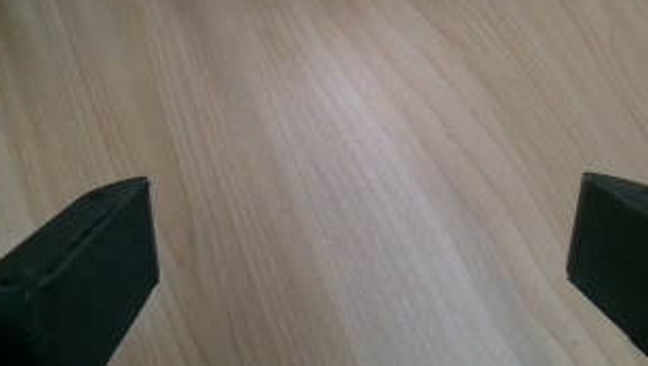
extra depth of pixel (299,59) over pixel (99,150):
1.2 inches
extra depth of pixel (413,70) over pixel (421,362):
1.4 inches
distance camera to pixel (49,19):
6.3 inches
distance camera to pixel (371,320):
6.2 inches
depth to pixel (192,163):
6.3 inches
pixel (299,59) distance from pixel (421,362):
4.8 inches
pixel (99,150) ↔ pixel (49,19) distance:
2.1 inches
